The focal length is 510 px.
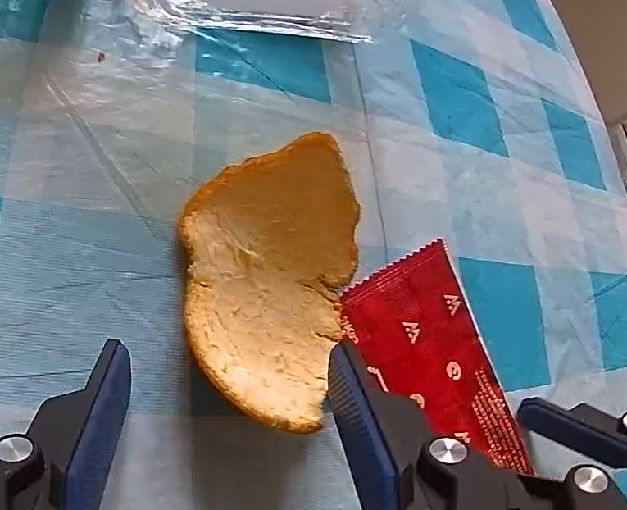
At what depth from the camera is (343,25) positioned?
18.6cm

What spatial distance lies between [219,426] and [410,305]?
76 mm

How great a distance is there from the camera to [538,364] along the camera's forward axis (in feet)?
0.686

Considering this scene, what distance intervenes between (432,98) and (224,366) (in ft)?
0.533

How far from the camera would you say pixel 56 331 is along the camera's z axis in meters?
0.116

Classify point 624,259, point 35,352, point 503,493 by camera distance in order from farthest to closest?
point 624,259
point 35,352
point 503,493

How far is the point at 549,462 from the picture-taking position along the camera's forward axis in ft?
0.643

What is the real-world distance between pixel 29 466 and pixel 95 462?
0.050 feet

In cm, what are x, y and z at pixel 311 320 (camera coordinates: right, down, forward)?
(0.0, 1.9, 14.7)

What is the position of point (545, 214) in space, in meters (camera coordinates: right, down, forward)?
(0.123, -0.019, 0.246)

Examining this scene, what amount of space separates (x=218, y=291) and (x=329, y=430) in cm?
5.5

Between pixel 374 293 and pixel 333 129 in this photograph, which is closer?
pixel 374 293

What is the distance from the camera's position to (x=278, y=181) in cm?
14.6

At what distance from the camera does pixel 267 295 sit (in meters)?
0.142

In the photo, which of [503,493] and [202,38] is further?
[202,38]

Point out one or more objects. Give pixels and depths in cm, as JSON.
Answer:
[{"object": "orange peel", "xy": [270, 266], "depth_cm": 14.5}]

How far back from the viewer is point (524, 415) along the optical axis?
0.607 ft

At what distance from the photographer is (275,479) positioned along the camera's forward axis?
13.5cm
